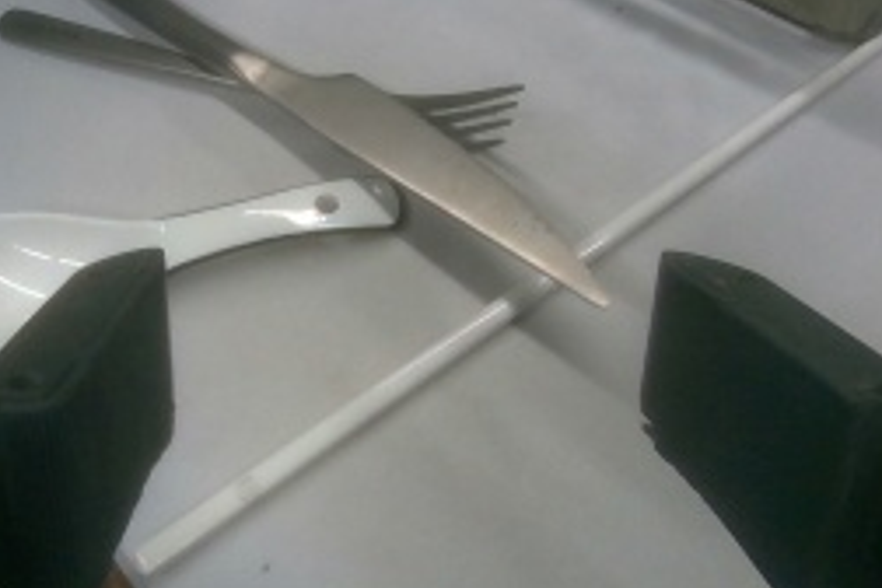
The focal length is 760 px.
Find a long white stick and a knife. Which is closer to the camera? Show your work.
Long white stick: at (208, 516), depth ~ 18.8 cm
Knife: at (348, 110), depth ~ 21.0 cm
Compare the depths: 18.8 < 21.0
Closer: long white stick
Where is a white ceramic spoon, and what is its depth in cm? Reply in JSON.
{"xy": [1, 260], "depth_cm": 21.2}
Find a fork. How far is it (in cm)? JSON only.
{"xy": [460, 113], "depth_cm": 22.0}
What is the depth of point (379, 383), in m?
0.193
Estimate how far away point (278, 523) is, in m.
0.184
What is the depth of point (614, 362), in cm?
18.5
